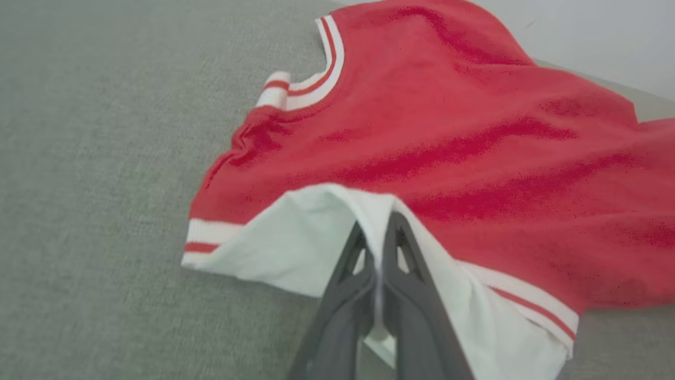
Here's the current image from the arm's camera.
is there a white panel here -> Yes
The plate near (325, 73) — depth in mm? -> I can't answer that: there isn't a plate in the photo.
